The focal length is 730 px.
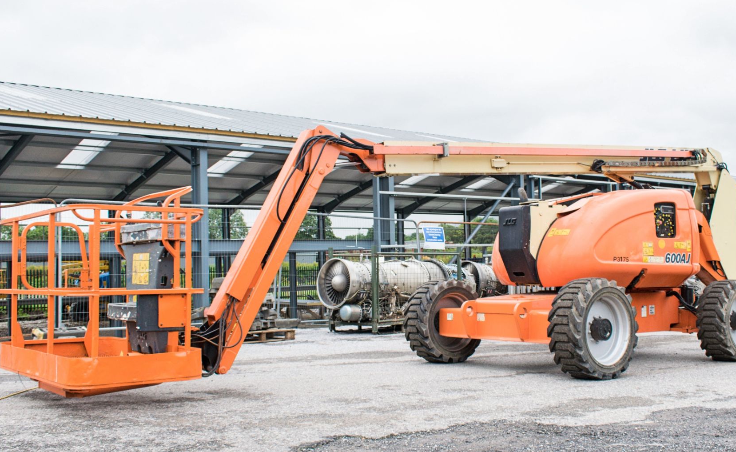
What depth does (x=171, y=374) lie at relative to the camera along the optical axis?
6.60 meters

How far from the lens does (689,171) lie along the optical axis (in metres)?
11.1

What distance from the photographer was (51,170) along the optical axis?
21316mm

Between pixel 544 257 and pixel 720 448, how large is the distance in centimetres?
438

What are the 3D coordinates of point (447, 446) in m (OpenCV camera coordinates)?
(0.58, 1.60, 5.26)

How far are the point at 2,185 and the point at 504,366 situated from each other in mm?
18943

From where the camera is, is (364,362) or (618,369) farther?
(364,362)

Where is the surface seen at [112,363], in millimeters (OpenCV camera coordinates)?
(-2209, 1192, 6362)

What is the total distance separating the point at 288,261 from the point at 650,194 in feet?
40.4

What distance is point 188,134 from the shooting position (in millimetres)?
17619

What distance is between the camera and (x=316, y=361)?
34.9ft

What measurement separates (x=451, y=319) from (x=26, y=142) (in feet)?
41.0

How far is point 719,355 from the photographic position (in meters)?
9.62

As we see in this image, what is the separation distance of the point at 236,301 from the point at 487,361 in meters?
4.25

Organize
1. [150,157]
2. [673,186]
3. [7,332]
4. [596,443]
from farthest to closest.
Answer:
1. [673,186]
2. [150,157]
3. [7,332]
4. [596,443]

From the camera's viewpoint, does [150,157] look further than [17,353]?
Yes

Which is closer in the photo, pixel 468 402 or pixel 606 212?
pixel 468 402

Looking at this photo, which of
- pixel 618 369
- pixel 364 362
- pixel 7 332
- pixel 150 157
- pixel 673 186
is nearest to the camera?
pixel 618 369

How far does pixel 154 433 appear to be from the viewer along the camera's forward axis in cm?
588

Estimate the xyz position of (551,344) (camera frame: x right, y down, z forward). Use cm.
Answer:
(209, 135, 823)

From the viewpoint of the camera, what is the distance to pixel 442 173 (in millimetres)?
9613

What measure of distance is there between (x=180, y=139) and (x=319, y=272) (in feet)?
16.0

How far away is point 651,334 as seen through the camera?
14077 millimetres
